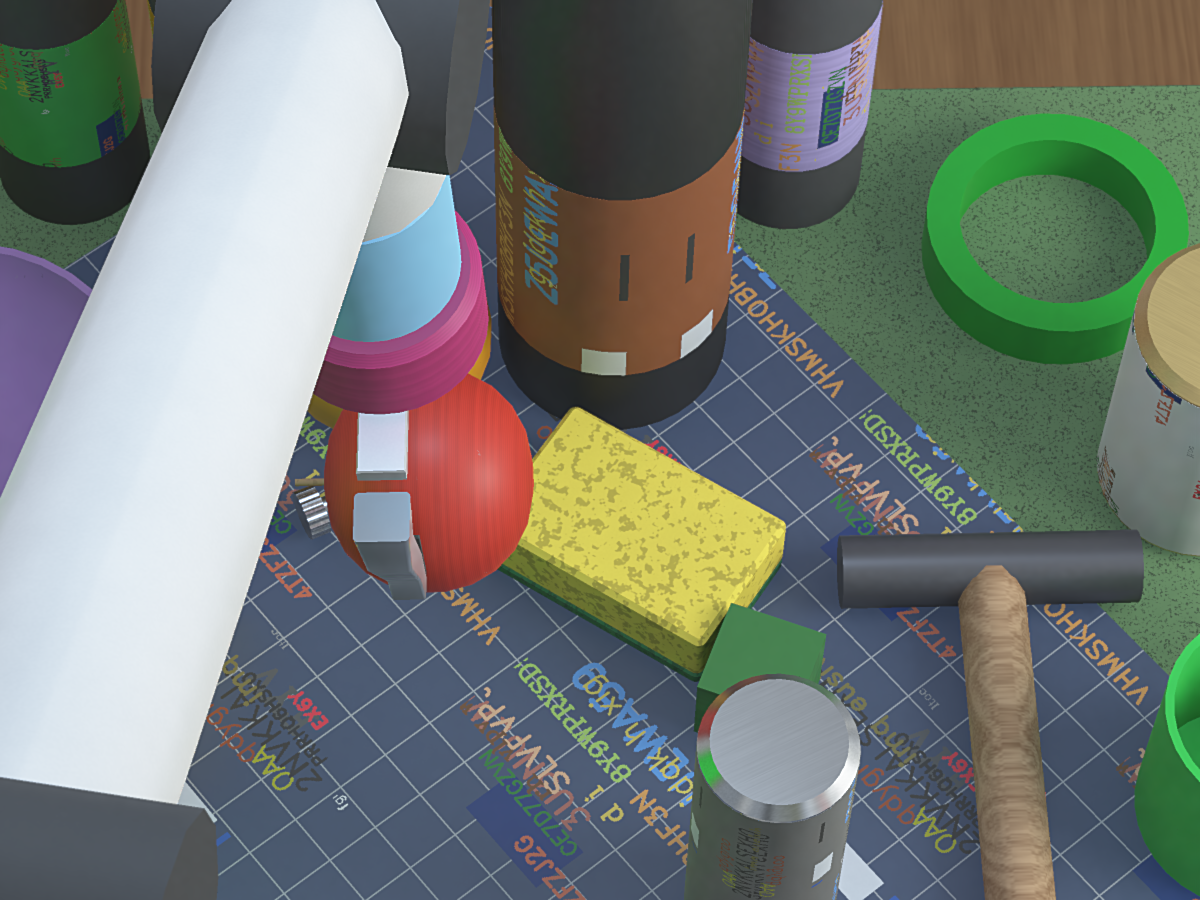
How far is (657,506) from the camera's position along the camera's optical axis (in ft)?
4.406

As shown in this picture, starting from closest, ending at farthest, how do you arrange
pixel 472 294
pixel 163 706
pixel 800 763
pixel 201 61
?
pixel 163 706
pixel 201 61
pixel 472 294
pixel 800 763

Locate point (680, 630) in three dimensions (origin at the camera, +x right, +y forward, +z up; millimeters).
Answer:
(29, 1318, -65)

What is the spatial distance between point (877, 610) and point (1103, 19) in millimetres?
1223

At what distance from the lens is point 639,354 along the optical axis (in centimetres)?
135.0

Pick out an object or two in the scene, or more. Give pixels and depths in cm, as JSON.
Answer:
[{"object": "hammer", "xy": [997, 657], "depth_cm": 132.0}]

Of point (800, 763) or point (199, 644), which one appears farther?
point (800, 763)

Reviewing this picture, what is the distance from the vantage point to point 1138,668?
1347 mm

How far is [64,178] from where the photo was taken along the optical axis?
141.3 centimetres

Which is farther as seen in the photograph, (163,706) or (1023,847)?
(1023,847)

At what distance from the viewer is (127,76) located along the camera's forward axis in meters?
1.390

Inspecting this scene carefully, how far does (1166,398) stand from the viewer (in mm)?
1291

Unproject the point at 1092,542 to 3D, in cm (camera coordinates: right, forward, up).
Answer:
(18.0, 134.4, -3.4)

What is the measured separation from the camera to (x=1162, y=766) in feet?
4.158

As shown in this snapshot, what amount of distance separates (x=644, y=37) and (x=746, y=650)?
240mm

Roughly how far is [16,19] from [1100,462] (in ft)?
1.420

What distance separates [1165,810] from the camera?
50.36 inches

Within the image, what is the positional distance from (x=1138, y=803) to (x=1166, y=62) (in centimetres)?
125.2
